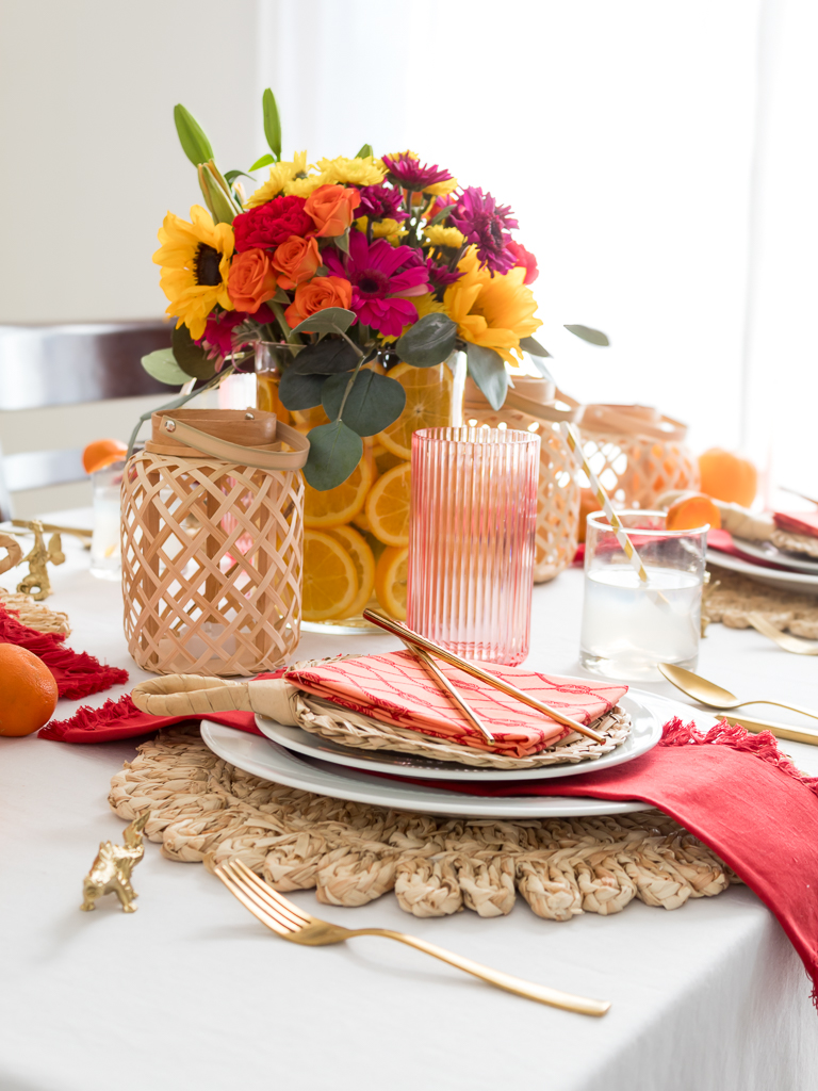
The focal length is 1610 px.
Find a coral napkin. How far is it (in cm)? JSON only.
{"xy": [438, 714], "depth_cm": 91.0}
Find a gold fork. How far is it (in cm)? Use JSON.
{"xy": [326, 935], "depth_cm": 79.8}
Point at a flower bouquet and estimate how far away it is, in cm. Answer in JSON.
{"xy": [348, 329], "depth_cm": 124.8}
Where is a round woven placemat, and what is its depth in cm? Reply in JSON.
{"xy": [406, 845], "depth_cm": 86.7}
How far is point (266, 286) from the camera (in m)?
1.205
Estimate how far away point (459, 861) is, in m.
0.852
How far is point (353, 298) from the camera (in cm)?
120.1
